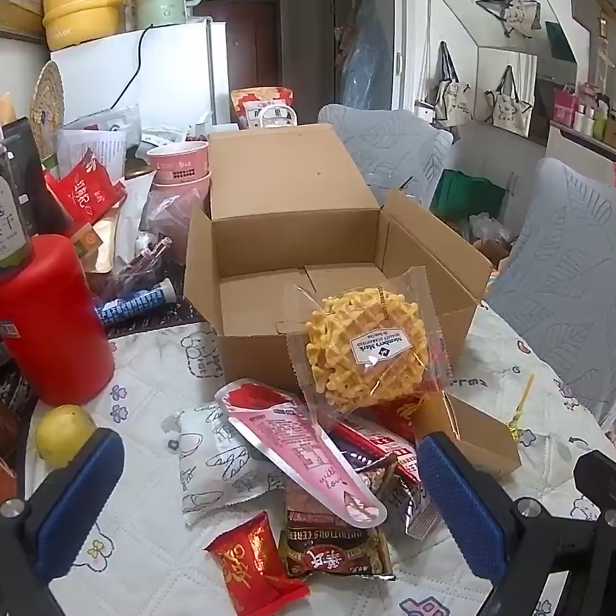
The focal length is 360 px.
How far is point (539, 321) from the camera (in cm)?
55.6
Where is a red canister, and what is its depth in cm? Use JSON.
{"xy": [46, 317], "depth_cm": 25.5}
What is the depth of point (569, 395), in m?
0.29
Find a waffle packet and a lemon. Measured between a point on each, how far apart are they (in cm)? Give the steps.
Waffle packet: at (363, 353), depth ~ 22.9 cm
Lemon: at (66, 435), depth ~ 24.3 cm
Gap in the image plane ~ 23.3 cm
Depth gap = 24.3 - 22.9 = 1.4 cm
Straight-line distance = sqrt(gap in the image plane**2 + depth gap**2) = sqrt(23.3**2 + 1.4**2) = 23.3 cm
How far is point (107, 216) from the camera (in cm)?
44.8
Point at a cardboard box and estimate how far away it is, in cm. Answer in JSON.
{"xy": [298, 259], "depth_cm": 48.6}
